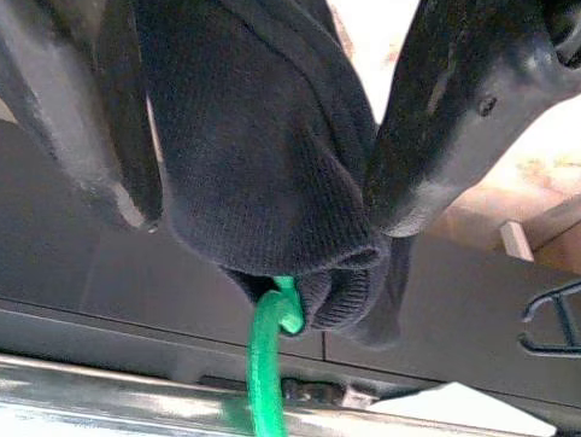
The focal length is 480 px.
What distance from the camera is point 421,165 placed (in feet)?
0.25

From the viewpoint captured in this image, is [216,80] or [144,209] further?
[216,80]

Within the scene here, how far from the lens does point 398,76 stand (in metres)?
0.09

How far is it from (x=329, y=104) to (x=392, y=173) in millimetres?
43

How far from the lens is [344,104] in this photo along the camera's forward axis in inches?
5.06

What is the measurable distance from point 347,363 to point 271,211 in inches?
26.21

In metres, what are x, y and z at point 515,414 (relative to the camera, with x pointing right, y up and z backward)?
(0.379, -0.332, -0.812)

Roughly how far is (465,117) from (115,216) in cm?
5.9

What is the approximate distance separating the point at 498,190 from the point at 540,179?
91 millimetres

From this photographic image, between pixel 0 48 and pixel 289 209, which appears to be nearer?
pixel 0 48

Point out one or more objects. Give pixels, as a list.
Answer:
- green hook [273,425]

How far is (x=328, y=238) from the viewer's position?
0.345 ft

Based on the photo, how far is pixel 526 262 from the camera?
39.83 inches

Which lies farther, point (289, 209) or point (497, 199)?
point (497, 199)

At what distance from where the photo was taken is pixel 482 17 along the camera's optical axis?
0.214 ft

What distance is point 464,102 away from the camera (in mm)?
66

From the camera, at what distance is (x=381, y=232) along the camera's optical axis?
0.10 metres

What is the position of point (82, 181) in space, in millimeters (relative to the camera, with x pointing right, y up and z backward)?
(-32, 6, -71)
